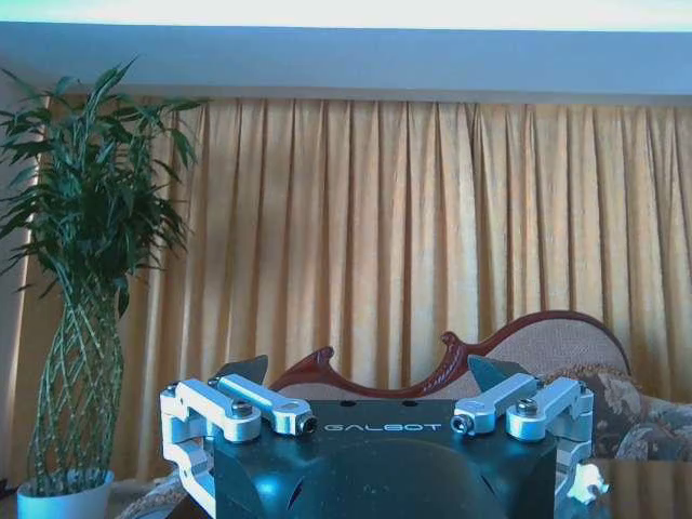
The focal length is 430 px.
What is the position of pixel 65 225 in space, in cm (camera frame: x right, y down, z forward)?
(-114.6, -16.1, 172.0)

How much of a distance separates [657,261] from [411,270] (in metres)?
1.462

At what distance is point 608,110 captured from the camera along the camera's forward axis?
261.9cm

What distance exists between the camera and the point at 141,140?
193.2 cm

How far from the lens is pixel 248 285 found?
8.216 ft

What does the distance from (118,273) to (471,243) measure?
5.990 feet

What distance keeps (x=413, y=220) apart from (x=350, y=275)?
495 mm

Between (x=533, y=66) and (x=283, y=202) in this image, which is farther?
(x=283, y=202)

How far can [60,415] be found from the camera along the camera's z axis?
173.4 cm

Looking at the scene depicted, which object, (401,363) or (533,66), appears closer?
(533,66)

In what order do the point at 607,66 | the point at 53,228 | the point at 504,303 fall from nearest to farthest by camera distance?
the point at 53,228
the point at 607,66
the point at 504,303

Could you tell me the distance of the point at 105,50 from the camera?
201.8 centimetres

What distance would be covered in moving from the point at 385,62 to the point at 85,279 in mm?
1691

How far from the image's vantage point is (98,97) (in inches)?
69.24

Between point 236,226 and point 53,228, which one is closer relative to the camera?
point 53,228

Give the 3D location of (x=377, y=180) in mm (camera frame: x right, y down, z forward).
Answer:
(184, -509, 2556)

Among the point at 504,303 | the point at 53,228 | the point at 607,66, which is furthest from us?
the point at 504,303

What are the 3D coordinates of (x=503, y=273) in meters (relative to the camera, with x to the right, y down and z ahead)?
(0.923, 0.048, 2.512)

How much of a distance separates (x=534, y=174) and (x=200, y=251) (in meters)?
2.067

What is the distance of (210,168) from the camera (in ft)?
8.435

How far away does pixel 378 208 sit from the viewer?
8.332ft

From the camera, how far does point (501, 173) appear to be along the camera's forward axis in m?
2.572

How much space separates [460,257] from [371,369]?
0.818 meters
